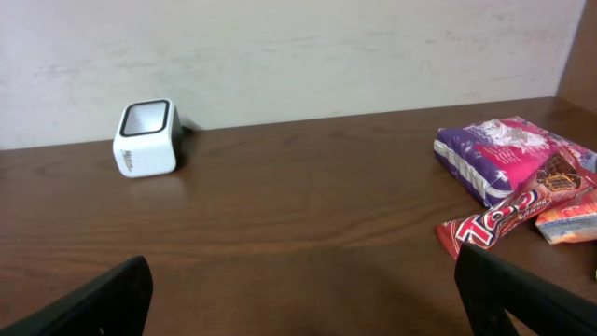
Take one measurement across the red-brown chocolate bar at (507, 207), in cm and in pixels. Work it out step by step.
Physical size ≈ 16.7 cm
Endpoints: (443, 244), (580, 166)
Size in the image = √((580 - 443)² + (244 - 166)²) = 158 px
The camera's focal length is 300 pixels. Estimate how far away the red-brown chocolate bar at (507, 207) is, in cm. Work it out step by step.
Depth = focal length · physical size / size in the image = 300 · 16.7 / 158 = 31.7 cm
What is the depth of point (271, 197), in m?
0.409
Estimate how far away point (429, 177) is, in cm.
41.6
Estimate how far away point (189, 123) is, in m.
0.609
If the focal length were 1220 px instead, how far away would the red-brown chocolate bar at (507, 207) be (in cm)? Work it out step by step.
Depth = focal length · physical size / size in the image = 1220 · 16.7 / 158 = 128.9 cm
